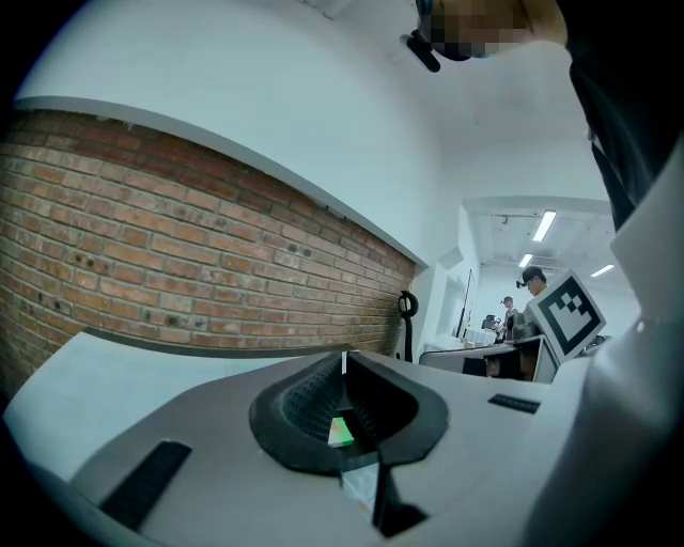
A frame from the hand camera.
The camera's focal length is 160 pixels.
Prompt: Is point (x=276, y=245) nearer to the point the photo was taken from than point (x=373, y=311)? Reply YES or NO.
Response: YES.

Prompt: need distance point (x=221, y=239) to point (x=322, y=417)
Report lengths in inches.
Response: 22.9 inches.

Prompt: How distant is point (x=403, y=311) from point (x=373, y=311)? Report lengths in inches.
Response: 7.9 inches.

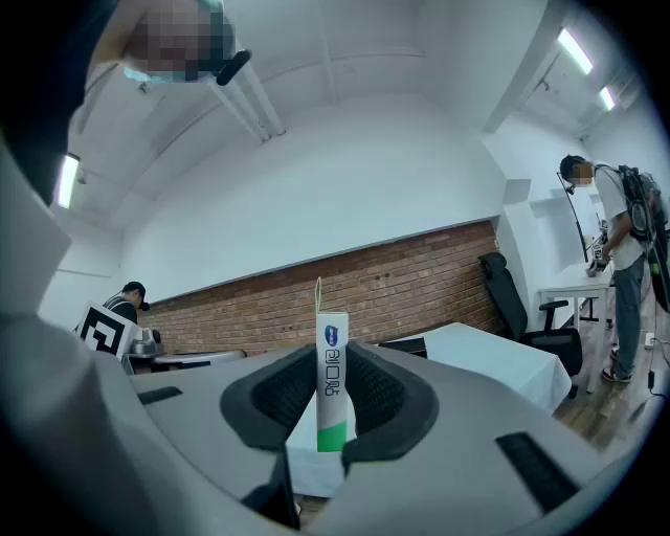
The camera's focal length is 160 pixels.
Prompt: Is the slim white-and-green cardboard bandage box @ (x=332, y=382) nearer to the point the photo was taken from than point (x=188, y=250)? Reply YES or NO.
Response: YES.

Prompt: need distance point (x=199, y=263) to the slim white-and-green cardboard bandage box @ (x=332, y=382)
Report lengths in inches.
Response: 65.4 inches.

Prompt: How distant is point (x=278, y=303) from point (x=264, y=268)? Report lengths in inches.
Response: 11.6 inches.

